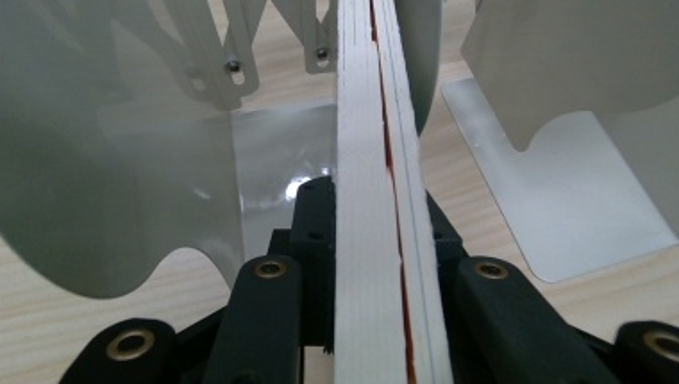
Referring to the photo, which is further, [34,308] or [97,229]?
[34,308]

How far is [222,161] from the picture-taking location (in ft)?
0.64

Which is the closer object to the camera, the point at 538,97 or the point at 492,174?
the point at 538,97

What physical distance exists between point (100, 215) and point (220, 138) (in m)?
0.13

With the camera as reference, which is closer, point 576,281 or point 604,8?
point 604,8

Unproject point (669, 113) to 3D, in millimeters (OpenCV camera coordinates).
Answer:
(168, -40, 202)

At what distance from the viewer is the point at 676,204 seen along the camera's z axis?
0.21m

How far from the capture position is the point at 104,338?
0.06m

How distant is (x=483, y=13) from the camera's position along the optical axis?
0.21 m

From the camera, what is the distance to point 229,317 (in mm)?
62

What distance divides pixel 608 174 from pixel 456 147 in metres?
0.09

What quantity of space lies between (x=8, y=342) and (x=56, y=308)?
0.03m

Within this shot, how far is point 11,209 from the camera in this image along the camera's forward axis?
5.5cm

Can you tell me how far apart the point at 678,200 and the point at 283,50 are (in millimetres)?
245

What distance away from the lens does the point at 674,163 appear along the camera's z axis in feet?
0.68

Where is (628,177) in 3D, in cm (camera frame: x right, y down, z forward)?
(16.7, -0.8, 22.8)

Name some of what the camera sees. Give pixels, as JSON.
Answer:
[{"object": "thin picture book", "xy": [385, 199]}]

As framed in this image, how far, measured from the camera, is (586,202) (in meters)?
0.22
